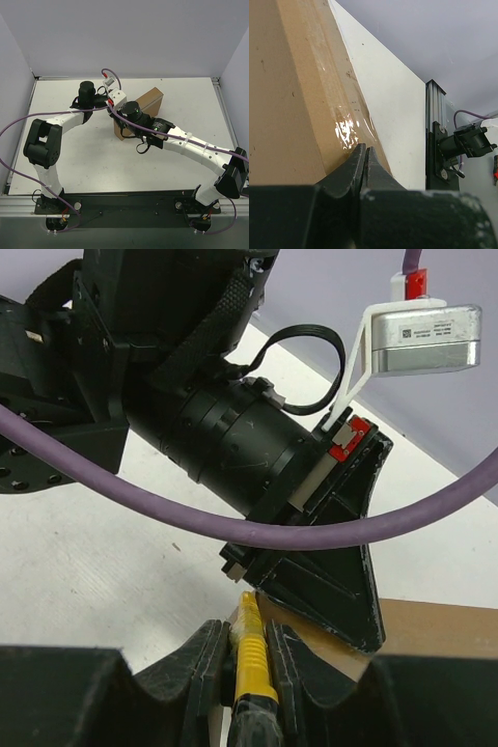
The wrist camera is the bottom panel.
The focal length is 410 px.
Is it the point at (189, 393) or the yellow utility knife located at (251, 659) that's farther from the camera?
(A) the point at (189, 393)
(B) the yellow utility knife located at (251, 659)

(A)

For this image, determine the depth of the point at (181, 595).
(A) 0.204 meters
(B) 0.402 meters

(B)

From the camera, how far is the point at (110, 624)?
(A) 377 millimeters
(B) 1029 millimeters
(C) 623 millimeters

(A)

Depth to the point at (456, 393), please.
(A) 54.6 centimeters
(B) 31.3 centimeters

(A)

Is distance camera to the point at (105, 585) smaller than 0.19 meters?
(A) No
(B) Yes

(A)

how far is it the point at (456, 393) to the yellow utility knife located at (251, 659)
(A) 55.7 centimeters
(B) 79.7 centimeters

(A)

